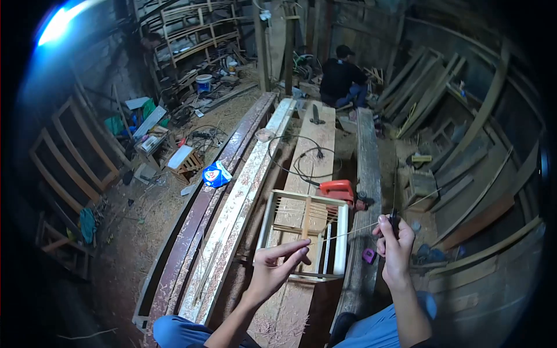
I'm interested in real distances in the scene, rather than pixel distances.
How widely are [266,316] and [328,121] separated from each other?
126.1 cm

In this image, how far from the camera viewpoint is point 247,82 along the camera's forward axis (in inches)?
118.25

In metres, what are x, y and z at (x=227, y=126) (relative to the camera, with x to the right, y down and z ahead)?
(-0.690, -0.665, 2.261)

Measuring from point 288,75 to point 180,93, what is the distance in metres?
1.98

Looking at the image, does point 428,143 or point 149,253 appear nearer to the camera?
point 149,253

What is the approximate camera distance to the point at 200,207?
0.84 m

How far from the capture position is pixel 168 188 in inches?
64.91

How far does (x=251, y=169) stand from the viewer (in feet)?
3.23

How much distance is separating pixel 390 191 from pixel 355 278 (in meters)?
1.19

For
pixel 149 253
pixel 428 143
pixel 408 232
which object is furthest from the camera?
pixel 428 143

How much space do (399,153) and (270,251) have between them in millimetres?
2087

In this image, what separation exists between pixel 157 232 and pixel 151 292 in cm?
91.7

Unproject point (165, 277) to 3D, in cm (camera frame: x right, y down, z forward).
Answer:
(-52.6, 47.0, 60.2)

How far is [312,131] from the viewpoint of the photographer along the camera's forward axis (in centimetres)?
117.7

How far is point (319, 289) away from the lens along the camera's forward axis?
3.196 feet

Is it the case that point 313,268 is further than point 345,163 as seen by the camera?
No

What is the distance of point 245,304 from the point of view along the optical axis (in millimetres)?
251

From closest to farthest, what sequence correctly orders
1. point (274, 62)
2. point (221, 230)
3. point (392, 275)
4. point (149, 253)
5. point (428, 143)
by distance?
point (392, 275)
point (221, 230)
point (149, 253)
point (428, 143)
point (274, 62)

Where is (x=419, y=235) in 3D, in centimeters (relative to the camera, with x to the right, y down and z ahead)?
(124.3, 51.7, 114.8)

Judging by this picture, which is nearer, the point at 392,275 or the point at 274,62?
the point at 392,275

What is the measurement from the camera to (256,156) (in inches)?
41.07

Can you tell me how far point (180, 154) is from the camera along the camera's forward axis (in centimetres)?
151.2

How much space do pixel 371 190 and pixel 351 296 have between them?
1.827 ft
